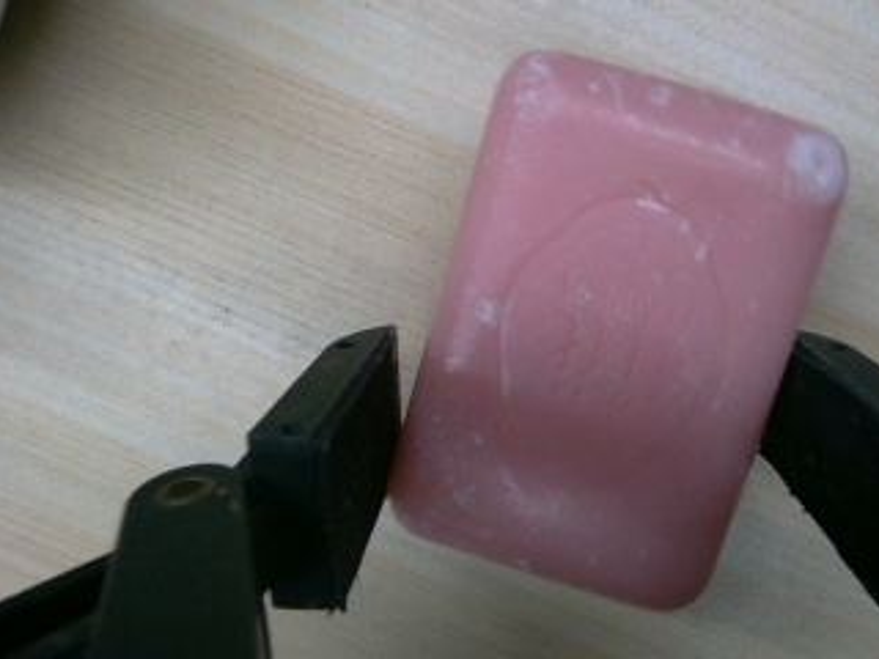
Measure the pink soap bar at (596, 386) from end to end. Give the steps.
Real span ~ 7.3 cm
Opposite edges: (540, 571), (687, 88)
Span in pixels = sqrt((687 - 540)**2 + (571 - 88)**2) = 505 px
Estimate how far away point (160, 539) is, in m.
0.056
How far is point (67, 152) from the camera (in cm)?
11.6
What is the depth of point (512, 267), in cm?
7.5
